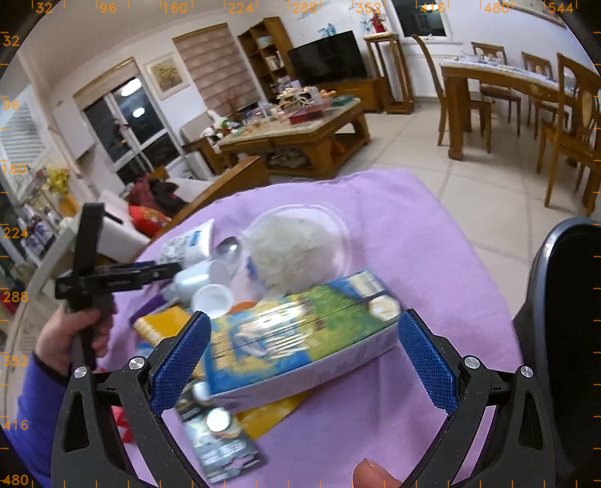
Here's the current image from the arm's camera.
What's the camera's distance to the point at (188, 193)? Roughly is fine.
Approx. 5 ft
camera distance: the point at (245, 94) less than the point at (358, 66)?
No
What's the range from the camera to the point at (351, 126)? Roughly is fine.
Approx. 7 ft
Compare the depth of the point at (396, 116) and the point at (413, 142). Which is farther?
The point at (396, 116)
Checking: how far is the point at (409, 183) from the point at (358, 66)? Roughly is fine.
Approx. 10 ft
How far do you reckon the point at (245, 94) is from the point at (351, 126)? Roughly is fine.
Approx. 8 ft
